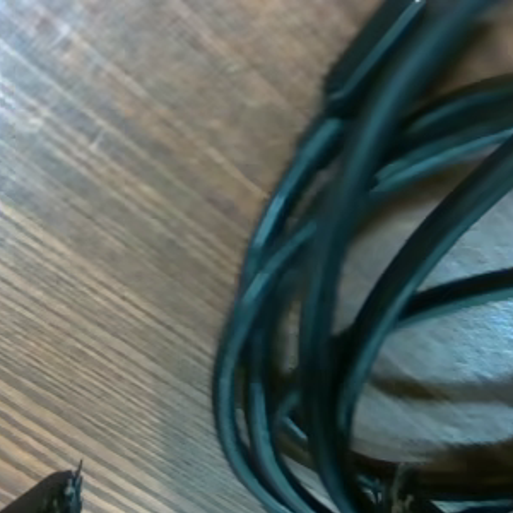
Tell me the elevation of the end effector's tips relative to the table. The drop is 3.9 centimeters.
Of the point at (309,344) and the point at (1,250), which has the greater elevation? It's the point at (309,344).
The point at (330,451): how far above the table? It's 2.3 centimeters up.
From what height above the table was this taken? It's 10.3 centimeters up.
